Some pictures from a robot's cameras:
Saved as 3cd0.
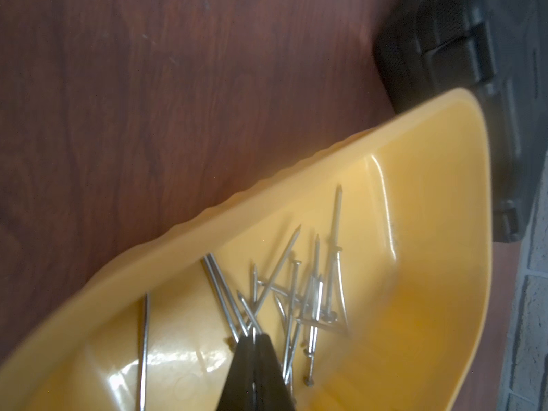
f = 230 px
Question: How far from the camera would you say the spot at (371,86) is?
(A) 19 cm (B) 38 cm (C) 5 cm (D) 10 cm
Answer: (A)

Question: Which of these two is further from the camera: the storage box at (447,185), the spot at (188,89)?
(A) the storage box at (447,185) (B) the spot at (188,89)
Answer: (A)

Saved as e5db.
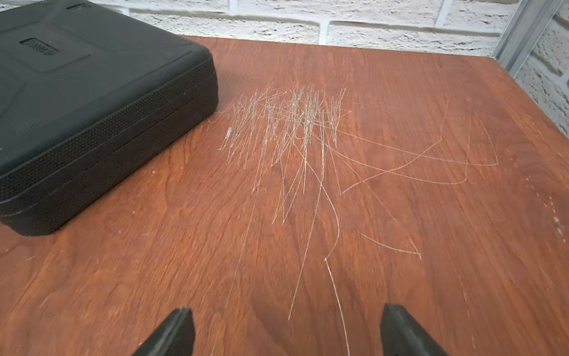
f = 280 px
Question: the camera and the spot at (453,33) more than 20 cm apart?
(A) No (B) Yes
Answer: (B)

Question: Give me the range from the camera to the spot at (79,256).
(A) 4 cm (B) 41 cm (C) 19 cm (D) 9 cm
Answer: (C)

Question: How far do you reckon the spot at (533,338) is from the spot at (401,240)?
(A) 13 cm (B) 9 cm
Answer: (B)

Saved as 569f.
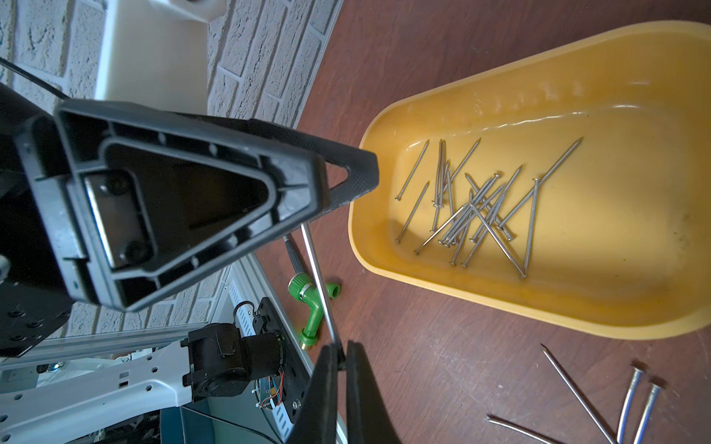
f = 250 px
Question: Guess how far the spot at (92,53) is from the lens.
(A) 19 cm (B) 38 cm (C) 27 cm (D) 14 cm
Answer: (B)

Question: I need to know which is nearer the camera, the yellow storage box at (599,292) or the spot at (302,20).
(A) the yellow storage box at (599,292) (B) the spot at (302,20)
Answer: (A)

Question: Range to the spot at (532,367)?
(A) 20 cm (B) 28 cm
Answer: (A)

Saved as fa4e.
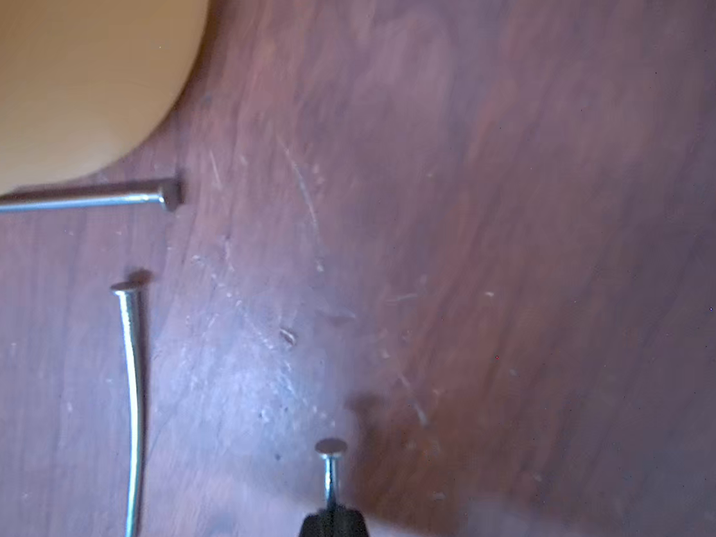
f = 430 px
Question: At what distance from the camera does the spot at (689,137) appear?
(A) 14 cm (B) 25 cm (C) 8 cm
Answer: (C)

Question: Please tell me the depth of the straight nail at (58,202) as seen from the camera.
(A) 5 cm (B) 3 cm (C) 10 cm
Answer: (C)

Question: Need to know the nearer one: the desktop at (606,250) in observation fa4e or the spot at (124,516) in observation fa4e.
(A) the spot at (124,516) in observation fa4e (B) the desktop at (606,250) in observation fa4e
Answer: (B)

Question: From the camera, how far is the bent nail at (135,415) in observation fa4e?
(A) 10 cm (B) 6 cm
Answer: (A)

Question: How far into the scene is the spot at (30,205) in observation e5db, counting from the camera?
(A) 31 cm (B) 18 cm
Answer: (B)

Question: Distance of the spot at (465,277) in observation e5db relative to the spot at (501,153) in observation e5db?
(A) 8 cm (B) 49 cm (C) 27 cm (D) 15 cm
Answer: (D)

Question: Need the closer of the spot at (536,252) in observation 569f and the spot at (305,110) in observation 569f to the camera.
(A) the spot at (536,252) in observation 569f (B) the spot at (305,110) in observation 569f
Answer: (A)

